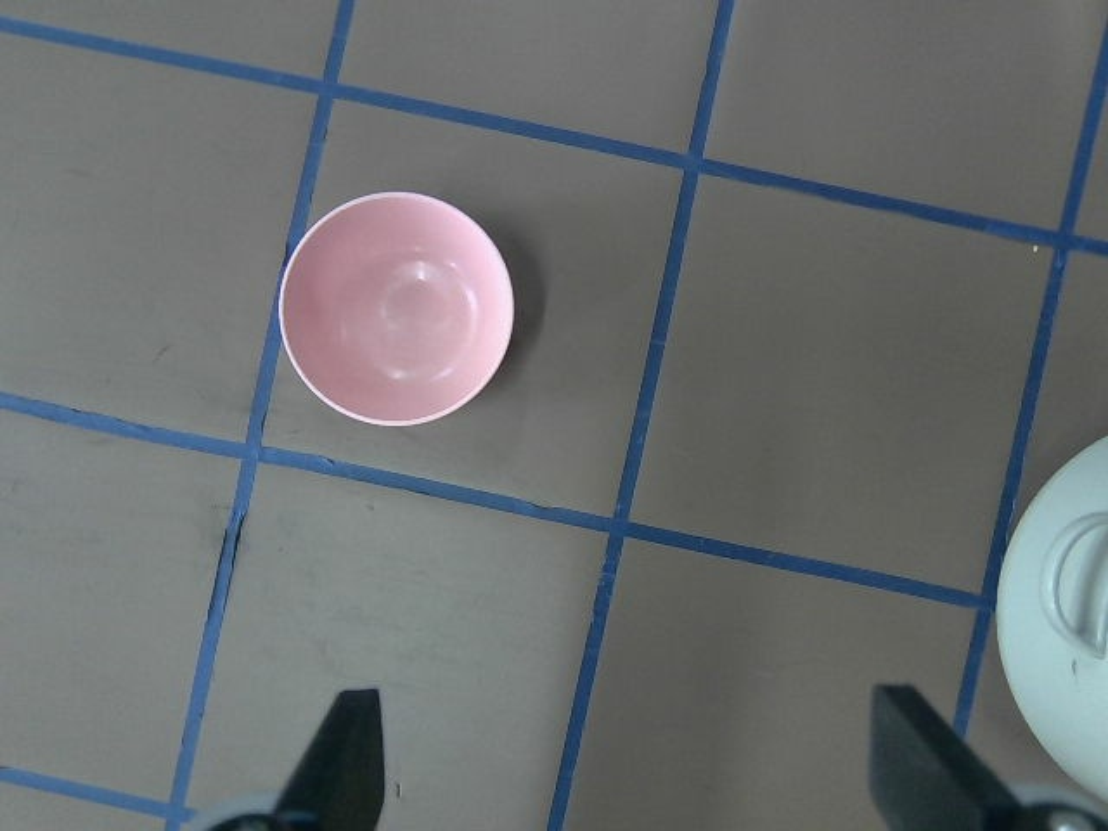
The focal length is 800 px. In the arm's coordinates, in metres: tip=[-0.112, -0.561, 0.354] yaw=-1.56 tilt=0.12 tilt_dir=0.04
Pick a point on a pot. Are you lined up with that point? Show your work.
Pot: at (1060, 608)
Where the gripper would land: (581, 518)
Gap right in the picture ≈ 0.288 m
Gap up in the picture ≈ -0.053 m
Picture right, in the arm's axes = (cos(yaw), sin(yaw)) = (cos(-1.56), sin(-1.56)) = (0.011, -1.000)
Picture up, in the arm's axes = (-sin(yaw), cos(yaw)) = (1.000, 0.011)
Move = gap right × picture right + gap up × picture up = 0.288 × (0.011, -1.000) + (-0.053) × (1.000, 0.011) = (-0.050, -0.289) m
Goal = tip + move = (-0.112, -0.561) + (-0.050, -0.289) = (-0.162, -0.850) m
Distance to move = √((-0.050)² + (-0.289)²) = 0.293 m
Lined up (within 0.02 m)? 0.293 ≥ 0.02, so no
